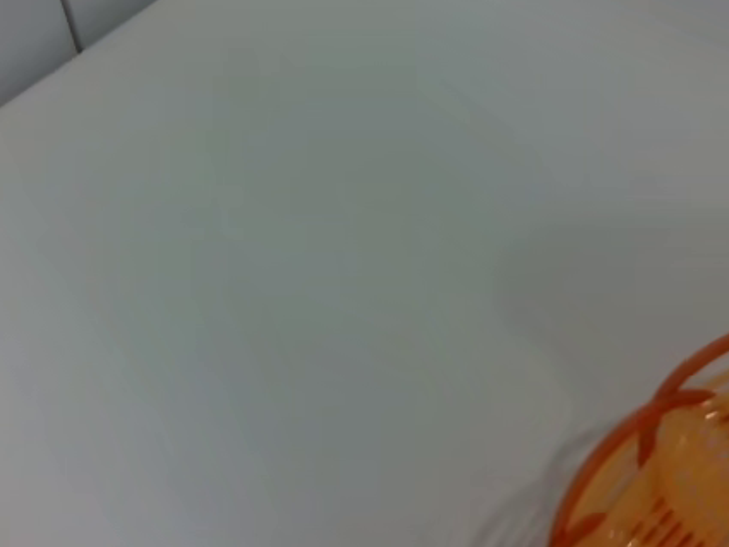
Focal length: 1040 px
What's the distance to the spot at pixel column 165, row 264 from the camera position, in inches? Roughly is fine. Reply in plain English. The camera sees the spot at pixel column 165, row 264 at a depth of 11 in.
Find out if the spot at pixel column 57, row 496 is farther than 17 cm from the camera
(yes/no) yes
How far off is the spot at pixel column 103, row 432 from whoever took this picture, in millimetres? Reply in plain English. The distance from the camera to the spot at pixel column 103, row 432 is 256 mm.
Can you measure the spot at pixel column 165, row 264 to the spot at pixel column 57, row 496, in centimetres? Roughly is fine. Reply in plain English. The real-world distance between the spot at pixel column 165, row 264 and the spot at pixel column 57, row 496 is approximately 7 cm.
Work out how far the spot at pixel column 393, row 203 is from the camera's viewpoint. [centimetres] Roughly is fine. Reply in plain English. The depth of the spot at pixel column 393, row 203 is 30 cm.
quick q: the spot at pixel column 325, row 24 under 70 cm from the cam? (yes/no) yes
